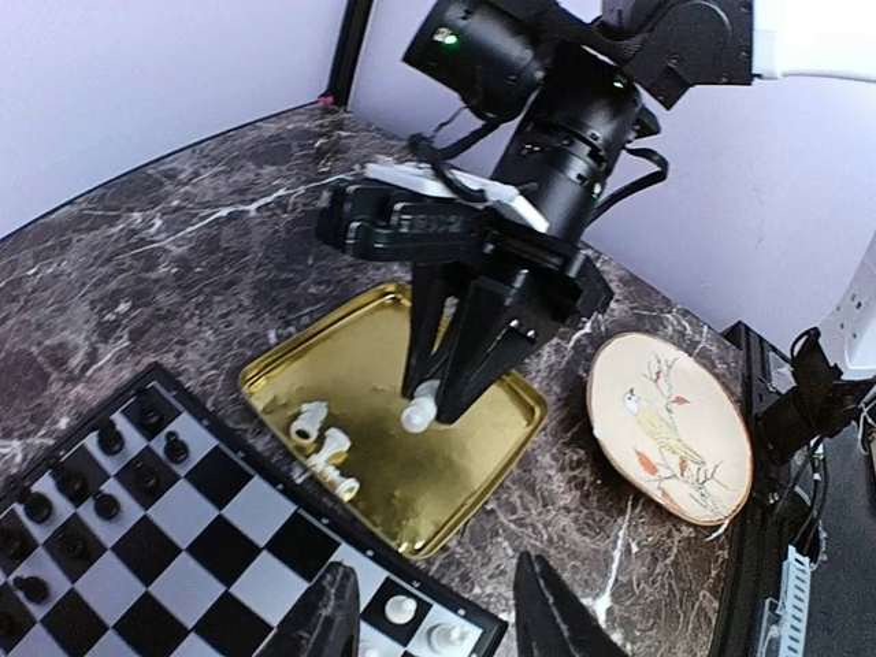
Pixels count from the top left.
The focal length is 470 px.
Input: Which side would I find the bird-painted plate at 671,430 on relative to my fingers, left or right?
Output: right
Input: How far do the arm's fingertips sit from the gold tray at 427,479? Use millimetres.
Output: ~216 millimetres
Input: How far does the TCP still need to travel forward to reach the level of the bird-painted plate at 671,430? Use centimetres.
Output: ~25.2 centimetres
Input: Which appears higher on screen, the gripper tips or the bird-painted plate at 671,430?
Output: the bird-painted plate at 671,430
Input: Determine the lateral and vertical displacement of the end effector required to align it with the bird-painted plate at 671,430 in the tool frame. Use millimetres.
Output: 220 millimetres right; 152 millimetres down
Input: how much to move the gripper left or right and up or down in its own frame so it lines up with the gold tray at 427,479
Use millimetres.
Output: 3 millimetres left; 127 millimetres down
